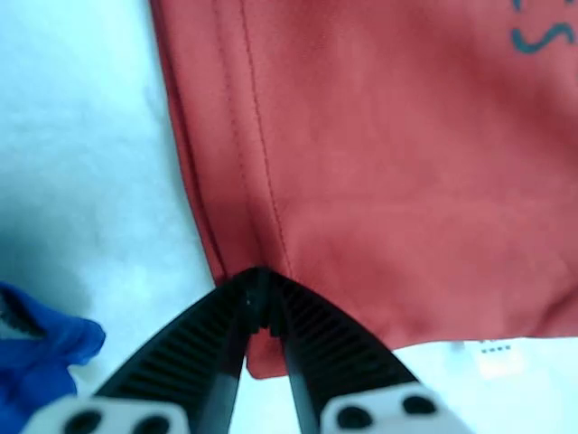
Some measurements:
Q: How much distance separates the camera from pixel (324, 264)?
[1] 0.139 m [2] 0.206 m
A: [1] 0.139 m
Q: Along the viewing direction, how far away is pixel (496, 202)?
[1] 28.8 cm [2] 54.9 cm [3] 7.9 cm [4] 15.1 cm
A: [4] 15.1 cm
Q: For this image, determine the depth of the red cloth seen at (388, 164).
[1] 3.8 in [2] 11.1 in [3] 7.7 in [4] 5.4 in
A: [4] 5.4 in
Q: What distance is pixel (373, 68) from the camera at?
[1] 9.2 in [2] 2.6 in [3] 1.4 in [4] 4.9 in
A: [4] 4.9 in
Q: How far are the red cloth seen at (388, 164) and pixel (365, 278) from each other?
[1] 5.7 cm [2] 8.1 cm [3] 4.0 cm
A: [3] 4.0 cm
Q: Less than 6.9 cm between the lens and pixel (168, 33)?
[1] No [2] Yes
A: [1] No
